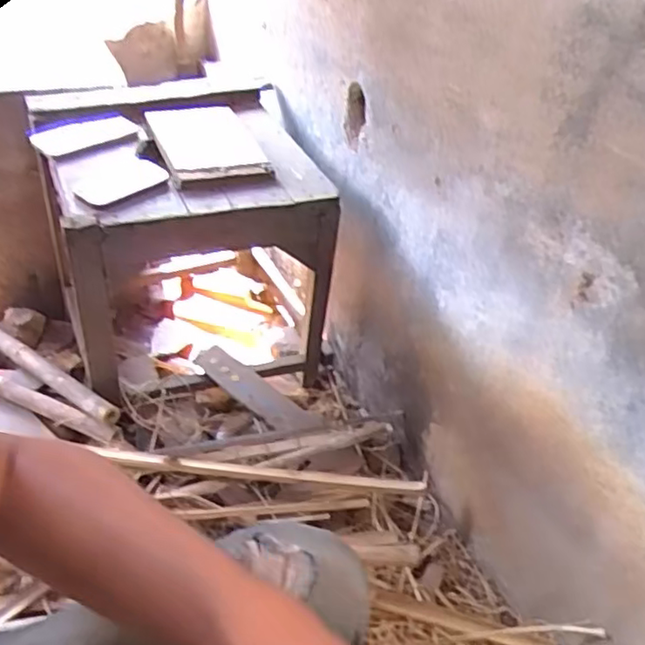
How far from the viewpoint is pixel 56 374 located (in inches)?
46.79

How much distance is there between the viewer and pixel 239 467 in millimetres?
1055

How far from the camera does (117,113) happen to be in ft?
4.009

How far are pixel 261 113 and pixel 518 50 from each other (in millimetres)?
695

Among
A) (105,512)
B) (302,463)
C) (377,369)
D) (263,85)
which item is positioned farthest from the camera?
(263,85)

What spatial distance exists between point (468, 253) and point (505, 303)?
3.68 inches

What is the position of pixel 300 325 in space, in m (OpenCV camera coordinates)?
(-0.048, 0.007, 1.407)

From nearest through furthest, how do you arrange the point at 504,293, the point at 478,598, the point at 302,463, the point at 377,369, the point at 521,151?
the point at 521,151
the point at 504,293
the point at 478,598
the point at 302,463
the point at 377,369

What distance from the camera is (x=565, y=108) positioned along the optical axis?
2.220ft

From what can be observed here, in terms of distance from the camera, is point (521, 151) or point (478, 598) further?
point (478, 598)

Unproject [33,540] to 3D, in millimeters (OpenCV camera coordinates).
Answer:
(-173, 131, 393)

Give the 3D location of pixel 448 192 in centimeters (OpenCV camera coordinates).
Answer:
(17.2, -17.7, 89.1)

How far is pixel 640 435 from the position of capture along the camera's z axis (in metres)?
0.686

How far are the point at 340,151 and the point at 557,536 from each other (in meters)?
0.717

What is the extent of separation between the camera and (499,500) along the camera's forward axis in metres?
0.959

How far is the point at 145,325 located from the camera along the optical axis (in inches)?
59.96

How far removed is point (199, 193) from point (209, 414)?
1.485ft

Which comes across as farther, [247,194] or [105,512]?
[247,194]

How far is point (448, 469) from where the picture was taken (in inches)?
42.13

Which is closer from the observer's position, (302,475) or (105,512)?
(105,512)

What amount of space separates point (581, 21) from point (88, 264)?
714mm

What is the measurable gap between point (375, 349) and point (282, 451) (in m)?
0.268

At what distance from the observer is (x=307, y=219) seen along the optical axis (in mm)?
1061
